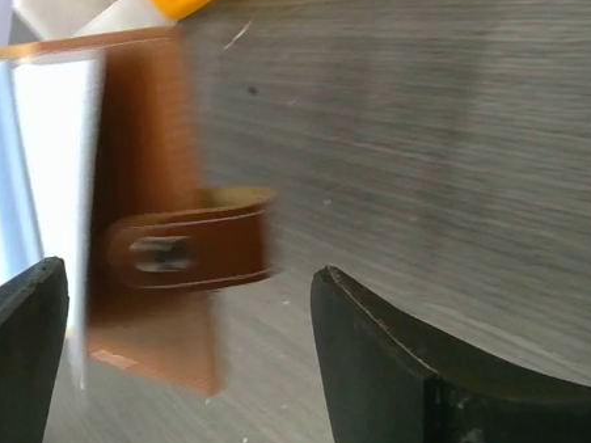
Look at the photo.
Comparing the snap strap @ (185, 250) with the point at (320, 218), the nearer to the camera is the snap strap @ (185, 250).
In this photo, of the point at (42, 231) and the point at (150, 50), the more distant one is the point at (42, 231).
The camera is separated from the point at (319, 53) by 0.266 m.
